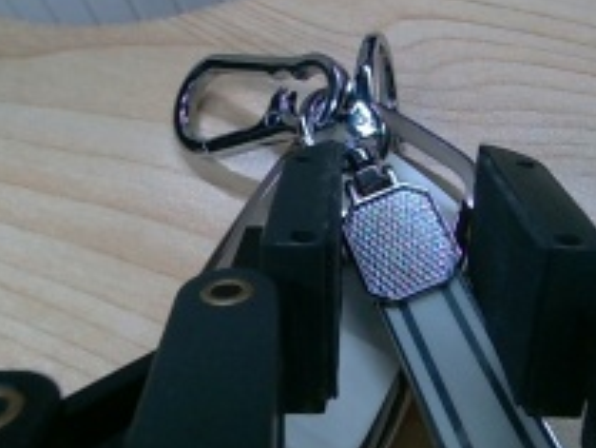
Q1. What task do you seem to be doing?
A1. I seem to be picking up or putting down a keychain.

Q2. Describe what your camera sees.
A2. A shiny metal clip with rings and a strap lies on a light wood-grain surface, and the strap carries a textured, sparkly piece with cut corners. My black gripper jaws are on either side of the sparkly piece. Part of a pale grey or bluish object shows at the top left.

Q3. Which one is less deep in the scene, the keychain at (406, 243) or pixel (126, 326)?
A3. The keychain at (406, 243).

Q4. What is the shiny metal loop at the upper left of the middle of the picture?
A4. It is a silver-coloured metal clip, like a carabiner.

